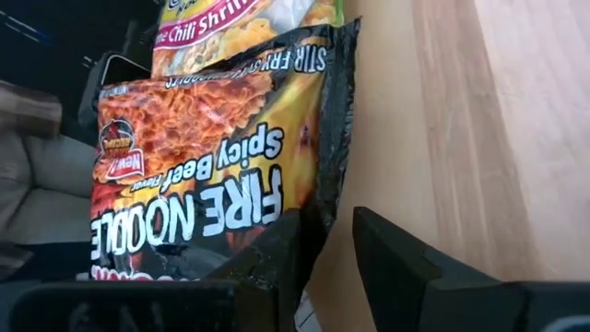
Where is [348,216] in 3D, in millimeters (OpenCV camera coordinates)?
(20, 19, 118)

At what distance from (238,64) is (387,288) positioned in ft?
0.281

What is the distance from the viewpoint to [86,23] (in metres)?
1.941

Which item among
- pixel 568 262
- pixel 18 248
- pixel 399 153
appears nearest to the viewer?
pixel 568 262

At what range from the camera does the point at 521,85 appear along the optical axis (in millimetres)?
96

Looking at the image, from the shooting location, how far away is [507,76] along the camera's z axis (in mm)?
99

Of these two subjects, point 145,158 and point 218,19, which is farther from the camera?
point 218,19

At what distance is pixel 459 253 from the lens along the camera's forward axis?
3.66 inches

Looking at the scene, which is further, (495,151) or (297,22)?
(297,22)

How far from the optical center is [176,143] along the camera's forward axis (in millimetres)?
110

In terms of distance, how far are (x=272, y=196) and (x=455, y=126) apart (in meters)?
0.069

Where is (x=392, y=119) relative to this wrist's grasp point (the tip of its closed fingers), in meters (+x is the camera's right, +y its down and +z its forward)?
(0.028, -0.038, 0.010)

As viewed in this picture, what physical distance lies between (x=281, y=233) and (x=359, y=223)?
0.028 meters

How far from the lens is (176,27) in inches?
6.45

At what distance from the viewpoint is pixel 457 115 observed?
105 mm

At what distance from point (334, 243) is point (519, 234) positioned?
0.060 metres

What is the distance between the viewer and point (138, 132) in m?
0.119

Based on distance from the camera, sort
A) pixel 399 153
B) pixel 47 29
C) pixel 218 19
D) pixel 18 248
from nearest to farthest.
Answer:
pixel 399 153, pixel 218 19, pixel 18 248, pixel 47 29

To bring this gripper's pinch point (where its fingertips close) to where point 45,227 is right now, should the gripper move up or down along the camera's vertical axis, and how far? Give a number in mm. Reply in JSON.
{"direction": "down", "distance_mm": 84}

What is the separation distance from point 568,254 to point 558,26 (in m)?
0.072

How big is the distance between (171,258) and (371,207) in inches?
2.94

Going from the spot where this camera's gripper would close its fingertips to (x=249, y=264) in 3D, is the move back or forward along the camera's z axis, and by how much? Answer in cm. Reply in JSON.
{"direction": "back", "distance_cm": 4.5}

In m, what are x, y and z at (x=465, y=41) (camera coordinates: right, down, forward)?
(0.063, -0.047, 0.111)

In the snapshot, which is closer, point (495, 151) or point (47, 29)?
point (495, 151)

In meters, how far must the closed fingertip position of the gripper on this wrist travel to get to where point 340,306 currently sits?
0.033

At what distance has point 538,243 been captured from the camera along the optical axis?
0.271 feet

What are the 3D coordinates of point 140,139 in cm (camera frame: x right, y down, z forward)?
(-6.2, -1.1, 11.8)
